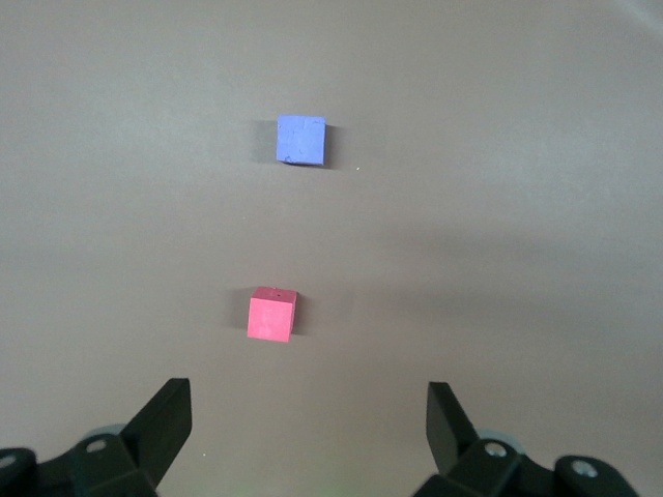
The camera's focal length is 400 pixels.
Query: I need to know whether the small matte red-pink foam cube at column 272, row 304 is less than 8.9 inches from the hand's fingertips.
(A) No (B) Yes
Result: A
Query: How far does the small matte purple-blue foam cube at column 300, row 134 sit to either side of the jaws?
(A) left: 1.3 inches (B) right: 1.3 inches
Result: A
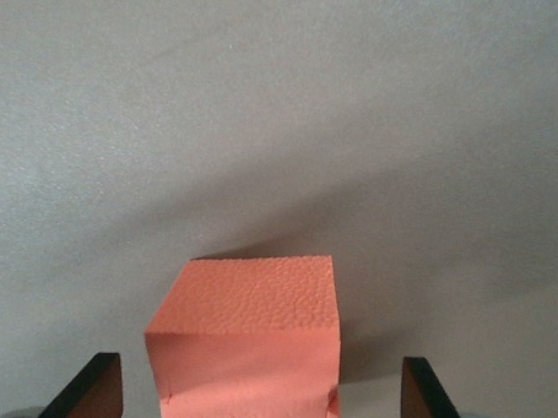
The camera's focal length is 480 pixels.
Query: I need to know whether the orange block at column 243, row 334 is less than 3 inches from the hand's fingertips.
(A) Yes (B) No
Result: A
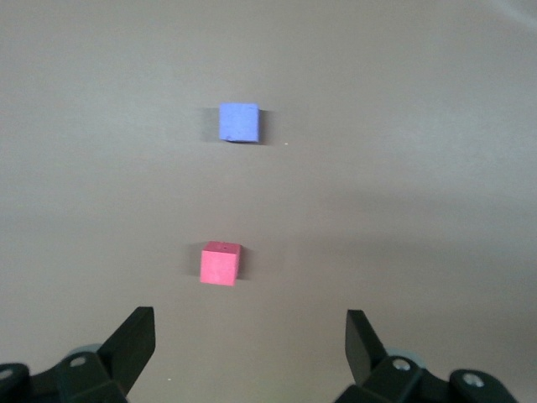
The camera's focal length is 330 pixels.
Query: I need to know whether the small matte purple-blue foam cube at column 239, row 117 is less than 22 inches from the hand's fingertips.
(A) No (B) Yes
Result: B
